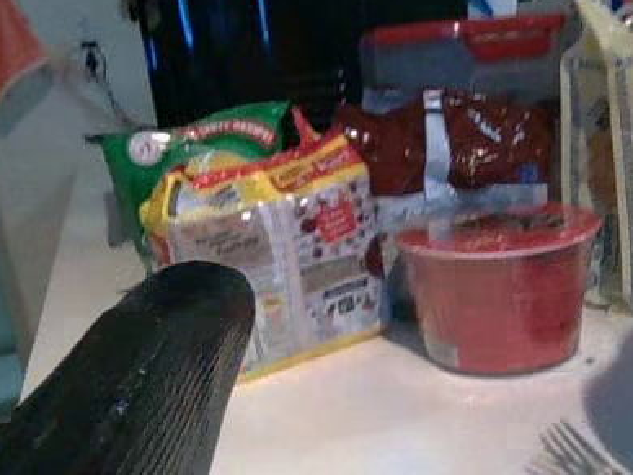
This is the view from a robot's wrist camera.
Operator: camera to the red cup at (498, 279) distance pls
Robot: 36.7 cm
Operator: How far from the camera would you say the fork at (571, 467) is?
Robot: 29.5 cm
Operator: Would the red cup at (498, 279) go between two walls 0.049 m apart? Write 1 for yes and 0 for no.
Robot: 0
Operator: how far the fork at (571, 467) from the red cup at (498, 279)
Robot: 10.9 cm
